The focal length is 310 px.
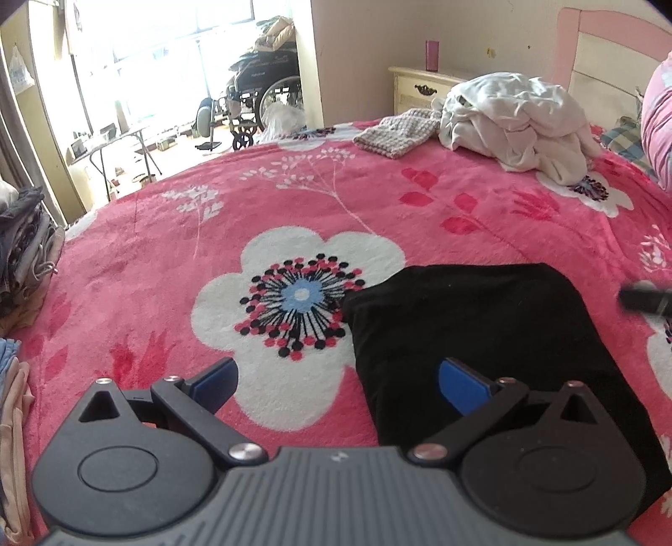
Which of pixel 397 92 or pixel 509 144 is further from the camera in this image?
pixel 397 92

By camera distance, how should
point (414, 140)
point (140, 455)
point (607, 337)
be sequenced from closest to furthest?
point (140, 455) → point (607, 337) → point (414, 140)

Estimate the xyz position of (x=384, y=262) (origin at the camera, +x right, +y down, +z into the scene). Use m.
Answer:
(0.050, -0.029, 0.354)

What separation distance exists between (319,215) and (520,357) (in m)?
0.318

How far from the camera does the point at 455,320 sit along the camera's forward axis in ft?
0.866

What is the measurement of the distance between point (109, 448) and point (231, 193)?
50.2cm

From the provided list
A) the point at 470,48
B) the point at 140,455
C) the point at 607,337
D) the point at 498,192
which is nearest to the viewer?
the point at 140,455

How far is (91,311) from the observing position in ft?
1.073

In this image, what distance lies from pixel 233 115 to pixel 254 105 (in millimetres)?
194

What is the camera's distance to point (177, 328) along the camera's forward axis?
0.986ft

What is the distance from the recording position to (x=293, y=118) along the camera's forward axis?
173.1 centimetres

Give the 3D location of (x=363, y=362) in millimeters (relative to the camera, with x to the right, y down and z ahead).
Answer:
(19, 60, 246)

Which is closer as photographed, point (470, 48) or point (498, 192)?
point (498, 192)

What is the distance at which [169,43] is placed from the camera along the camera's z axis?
6.538 feet

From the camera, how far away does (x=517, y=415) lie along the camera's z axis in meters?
0.078

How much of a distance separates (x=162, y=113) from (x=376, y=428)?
3415 millimetres

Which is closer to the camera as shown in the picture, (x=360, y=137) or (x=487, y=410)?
(x=487, y=410)

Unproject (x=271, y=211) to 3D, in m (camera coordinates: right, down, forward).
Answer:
(-0.101, -0.113, 0.448)

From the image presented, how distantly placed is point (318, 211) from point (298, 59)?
5.487ft

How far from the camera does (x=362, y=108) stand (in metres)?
1.579

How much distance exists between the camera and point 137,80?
2.083m

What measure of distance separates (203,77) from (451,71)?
244.4 centimetres

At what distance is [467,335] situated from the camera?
25.1 cm
